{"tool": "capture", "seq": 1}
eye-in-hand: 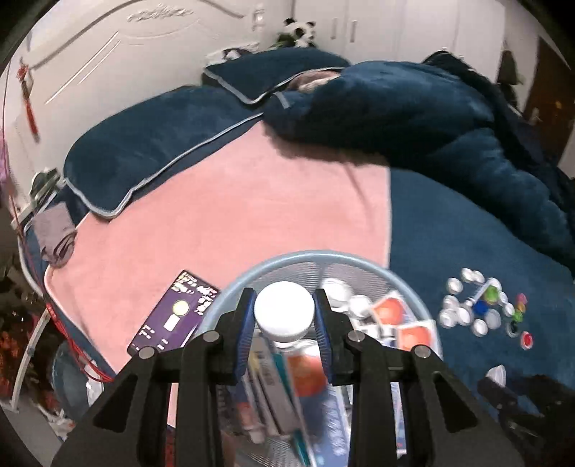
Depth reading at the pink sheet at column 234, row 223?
Approximately 380 mm.
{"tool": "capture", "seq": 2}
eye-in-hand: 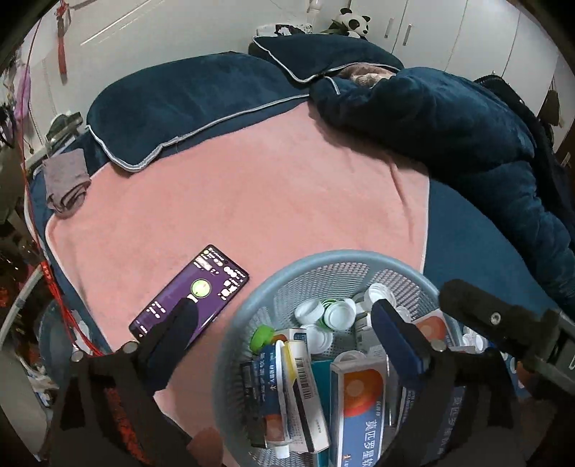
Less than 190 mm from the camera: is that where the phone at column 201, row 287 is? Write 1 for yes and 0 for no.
0
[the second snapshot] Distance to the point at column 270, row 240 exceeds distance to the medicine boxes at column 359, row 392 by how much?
About 187 mm.
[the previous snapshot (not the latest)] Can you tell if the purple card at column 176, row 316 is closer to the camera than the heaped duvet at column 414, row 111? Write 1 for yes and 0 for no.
1
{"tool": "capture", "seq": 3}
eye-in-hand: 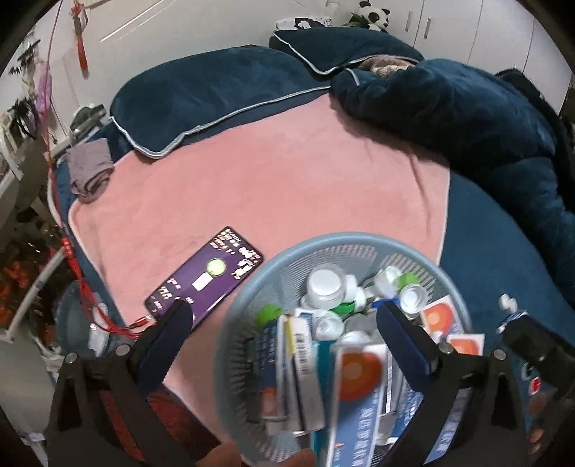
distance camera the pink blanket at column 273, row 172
About 366 mm from the camera.
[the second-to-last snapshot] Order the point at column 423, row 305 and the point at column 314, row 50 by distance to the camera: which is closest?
The point at column 423, row 305 is closer to the camera.
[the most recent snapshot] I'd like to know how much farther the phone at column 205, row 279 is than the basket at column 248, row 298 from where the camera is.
By about 72 mm.
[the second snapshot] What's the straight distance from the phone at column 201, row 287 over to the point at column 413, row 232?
Roughly 374 mm in a straight line.
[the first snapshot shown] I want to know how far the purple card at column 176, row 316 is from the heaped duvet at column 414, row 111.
Just about 607 mm.
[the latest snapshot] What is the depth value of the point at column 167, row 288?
About 240 mm from the camera.
